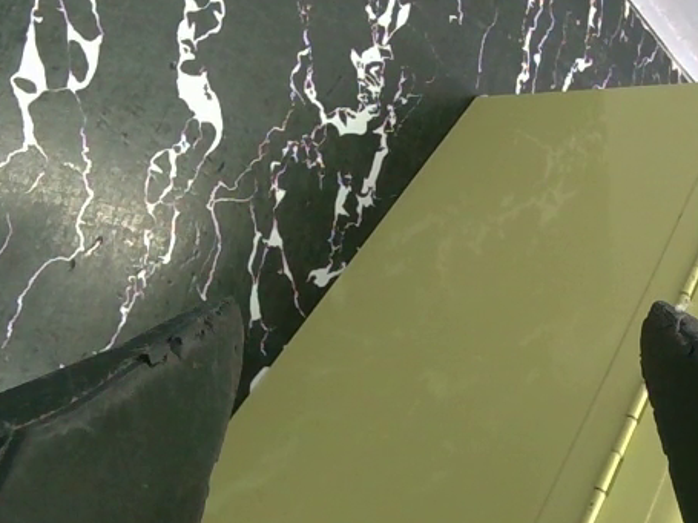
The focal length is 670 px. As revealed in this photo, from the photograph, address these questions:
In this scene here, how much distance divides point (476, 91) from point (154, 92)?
0.198m

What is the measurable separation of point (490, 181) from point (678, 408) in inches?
8.48

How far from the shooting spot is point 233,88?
29.2 cm

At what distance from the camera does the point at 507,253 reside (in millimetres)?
280

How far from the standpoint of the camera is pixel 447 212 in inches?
12.89

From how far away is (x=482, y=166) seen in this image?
335 mm

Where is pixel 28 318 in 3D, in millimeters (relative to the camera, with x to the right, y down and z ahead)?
(-112, 20, 254)

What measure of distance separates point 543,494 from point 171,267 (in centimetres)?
17.1

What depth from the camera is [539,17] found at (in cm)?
42.3

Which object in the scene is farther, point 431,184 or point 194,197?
point 431,184

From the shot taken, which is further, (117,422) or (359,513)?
(359,513)

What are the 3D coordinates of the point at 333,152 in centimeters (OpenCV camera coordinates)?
(-0.6, -5.4, 33.0)

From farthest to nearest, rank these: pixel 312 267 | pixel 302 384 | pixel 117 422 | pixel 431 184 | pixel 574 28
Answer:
pixel 574 28, pixel 431 184, pixel 312 267, pixel 302 384, pixel 117 422

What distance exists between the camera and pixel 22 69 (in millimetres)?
242

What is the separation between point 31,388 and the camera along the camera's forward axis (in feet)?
0.318

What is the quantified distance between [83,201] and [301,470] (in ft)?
0.428

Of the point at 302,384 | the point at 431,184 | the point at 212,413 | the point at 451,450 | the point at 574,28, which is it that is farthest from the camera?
the point at 574,28

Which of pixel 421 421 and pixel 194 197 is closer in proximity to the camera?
pixel 421 421

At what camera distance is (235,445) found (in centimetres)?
29.8

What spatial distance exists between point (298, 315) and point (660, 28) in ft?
1.370

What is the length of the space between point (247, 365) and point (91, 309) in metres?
0.075

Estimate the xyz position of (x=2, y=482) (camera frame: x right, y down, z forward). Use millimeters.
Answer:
(-35, 22, 74)

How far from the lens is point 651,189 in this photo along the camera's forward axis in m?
0.250
